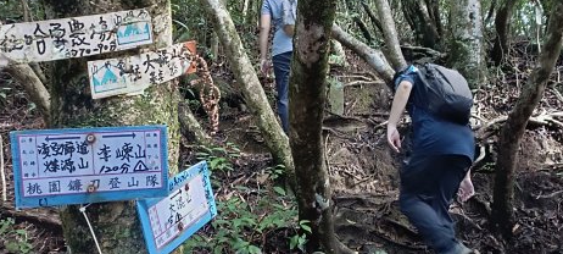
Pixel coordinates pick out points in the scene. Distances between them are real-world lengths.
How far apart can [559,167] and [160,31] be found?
4.33 meters

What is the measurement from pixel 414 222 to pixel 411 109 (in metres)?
0.76

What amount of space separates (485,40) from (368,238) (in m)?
3.92

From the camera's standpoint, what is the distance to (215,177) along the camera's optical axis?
4.72 meters

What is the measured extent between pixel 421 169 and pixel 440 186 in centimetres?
19

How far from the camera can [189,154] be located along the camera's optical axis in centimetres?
503

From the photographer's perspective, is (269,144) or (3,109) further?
(3,109)

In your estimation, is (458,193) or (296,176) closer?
(296,176)

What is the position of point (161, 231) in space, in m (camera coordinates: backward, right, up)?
(-2.02, -0.45, -0.39)

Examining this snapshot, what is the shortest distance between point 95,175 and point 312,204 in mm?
1790

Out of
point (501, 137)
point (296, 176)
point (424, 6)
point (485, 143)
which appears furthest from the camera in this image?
point (424, 6)

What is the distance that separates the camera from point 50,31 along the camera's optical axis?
180cm

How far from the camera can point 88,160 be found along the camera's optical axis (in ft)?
6.05

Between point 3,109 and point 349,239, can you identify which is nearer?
point 349,239

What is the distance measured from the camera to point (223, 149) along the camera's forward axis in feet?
15.7

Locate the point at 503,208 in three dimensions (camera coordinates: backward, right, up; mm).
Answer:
(-4309, 1762, -643)

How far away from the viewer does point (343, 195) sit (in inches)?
185

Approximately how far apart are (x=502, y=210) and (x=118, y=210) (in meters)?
3.36

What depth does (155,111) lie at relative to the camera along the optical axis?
1983mm

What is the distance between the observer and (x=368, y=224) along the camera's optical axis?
14.5ft

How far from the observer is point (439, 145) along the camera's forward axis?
3408 mm

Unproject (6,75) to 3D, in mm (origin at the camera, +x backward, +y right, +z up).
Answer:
(-6891, -3529, 665)

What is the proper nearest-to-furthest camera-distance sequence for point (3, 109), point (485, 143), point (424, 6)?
point (485, 143) < point (3, 109) < point (424, 6)
